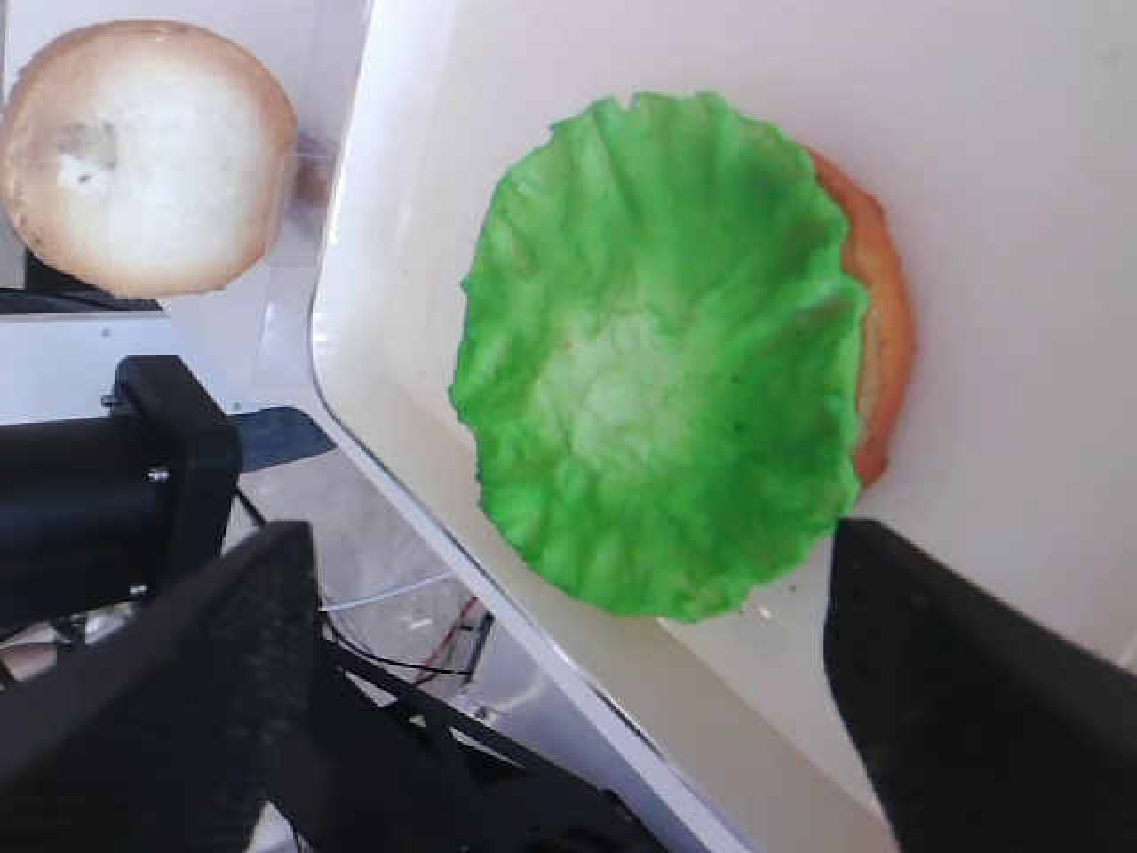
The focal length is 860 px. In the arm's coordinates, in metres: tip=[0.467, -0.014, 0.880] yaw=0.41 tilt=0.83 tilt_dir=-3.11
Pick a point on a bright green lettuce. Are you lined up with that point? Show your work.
Bright green lettuce: at (652, 391)
Going straight down, the gripper lands at: (795, 510)
Offset right in the image: about -0.035 m
Offset up in the image: about 0.020 m
Image right, in the arm's axes = (cos(yaw), sin(yaw)) = (cos(0.41), sin(0.41)) = (0.917, 0.399)
Image up, in the arm's axes = (-sin(yaw), cos(yaw)) = (-0.399, 0.917)
Move = offset right * image right + offset up * image up = -0.035 * (0.917, 0.399) + 0.020 * (-0.399, 0.917) = (-0.040, 0.004) m
New position = tip + move = (0.467, -0.014) + (-0.040, 0.004) = (0.427, -0.010) m
Distance to move = sqrt((-0.040)^2 + 0.004^2) = 0.040 m
Lined up (within 0.02 m)? 0.040 >= 0.02, so no
